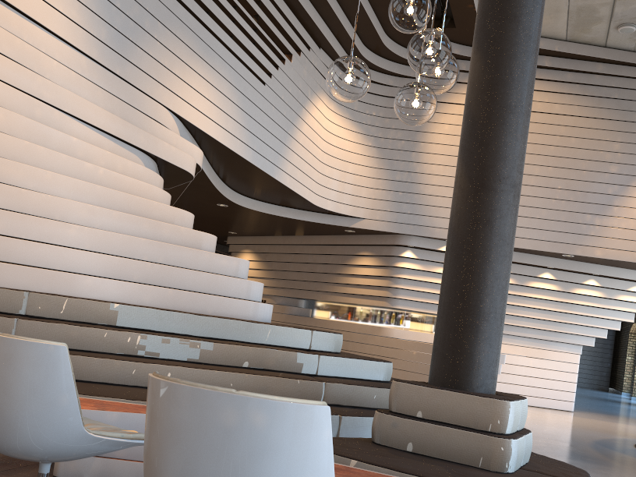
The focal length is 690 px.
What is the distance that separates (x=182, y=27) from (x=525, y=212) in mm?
6906

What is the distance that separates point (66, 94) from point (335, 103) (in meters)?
6.67

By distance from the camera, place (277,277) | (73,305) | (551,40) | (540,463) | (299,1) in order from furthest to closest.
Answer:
(277,277), (551,40), (299,1), (73,305), (540,463)

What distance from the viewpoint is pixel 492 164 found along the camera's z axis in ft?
12.6

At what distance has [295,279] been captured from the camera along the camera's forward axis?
1419 centimetres

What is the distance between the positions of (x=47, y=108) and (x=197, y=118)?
2.33m

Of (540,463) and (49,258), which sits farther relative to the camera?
(49,258)

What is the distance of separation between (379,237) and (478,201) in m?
8.55

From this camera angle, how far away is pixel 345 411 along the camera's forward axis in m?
4.82

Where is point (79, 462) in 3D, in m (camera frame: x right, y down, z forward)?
(-1.22, 1.14, 3.41)

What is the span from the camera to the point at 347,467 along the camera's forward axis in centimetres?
290

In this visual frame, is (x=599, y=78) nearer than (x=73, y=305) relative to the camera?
No

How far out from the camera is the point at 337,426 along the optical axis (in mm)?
4590

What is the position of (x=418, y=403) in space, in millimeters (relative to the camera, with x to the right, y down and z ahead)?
(540, 882, 3630)

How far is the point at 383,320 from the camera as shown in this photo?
1298 centimetres

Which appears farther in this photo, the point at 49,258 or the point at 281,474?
the point at 49,258

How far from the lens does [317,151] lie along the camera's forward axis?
36.6 ft

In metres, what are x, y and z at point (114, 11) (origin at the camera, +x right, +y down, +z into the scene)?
(-1.75, -1.94, 6.03)

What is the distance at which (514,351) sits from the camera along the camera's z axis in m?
12.8

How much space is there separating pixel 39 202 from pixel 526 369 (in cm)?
1016

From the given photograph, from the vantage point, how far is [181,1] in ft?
23.2

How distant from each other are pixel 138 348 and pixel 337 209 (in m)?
7.28

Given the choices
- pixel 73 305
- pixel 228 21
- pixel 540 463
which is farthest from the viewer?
pixel 228 21
